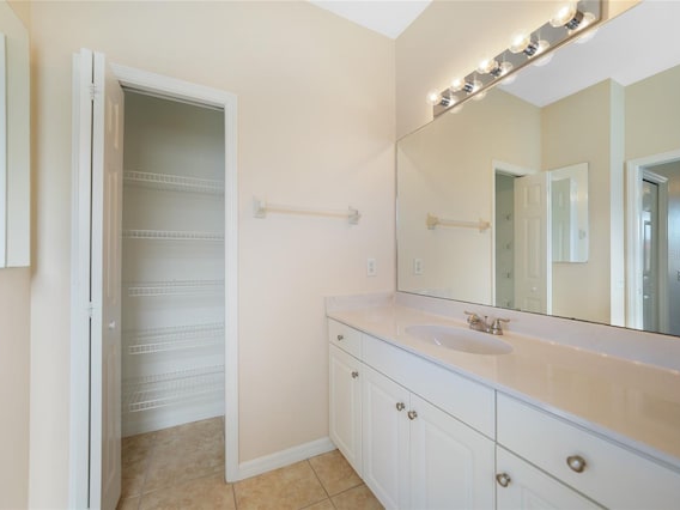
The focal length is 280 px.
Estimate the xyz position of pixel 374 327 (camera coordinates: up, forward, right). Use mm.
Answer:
(-347, 1350, 158)

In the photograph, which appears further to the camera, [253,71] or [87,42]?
[253,71]

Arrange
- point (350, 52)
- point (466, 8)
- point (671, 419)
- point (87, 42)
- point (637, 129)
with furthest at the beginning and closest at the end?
point (350, 52) > point (466, 8) > point (87, 42) > point (637, 129) > point (671, 419)

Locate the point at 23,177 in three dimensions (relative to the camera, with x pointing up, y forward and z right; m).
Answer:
(0.30, 1.02, -1.22)

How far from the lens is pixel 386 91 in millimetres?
1958

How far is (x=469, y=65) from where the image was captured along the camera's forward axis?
1525 millimetres

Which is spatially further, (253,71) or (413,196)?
(413,196)

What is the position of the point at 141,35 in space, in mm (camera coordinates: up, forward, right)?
(1046, 1295, -948)

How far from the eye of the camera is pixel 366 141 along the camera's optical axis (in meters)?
1.88

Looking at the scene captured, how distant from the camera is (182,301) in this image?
1.97 m

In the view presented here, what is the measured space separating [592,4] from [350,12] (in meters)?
1.25

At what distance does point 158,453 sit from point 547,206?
249 centimetres

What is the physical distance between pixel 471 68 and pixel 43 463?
2.74 m

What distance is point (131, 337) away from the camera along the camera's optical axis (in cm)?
185

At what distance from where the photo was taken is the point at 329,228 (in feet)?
5.68

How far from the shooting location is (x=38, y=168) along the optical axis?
1.11 meters

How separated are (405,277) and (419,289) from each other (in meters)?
0.14

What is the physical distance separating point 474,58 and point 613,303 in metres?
1.32

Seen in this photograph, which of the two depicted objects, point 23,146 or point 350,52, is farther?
point 350,52

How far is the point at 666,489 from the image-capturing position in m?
0.52

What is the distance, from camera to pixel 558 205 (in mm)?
1196

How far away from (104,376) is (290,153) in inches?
54.5

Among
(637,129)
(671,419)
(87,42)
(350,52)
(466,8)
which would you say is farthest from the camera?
(350,52)
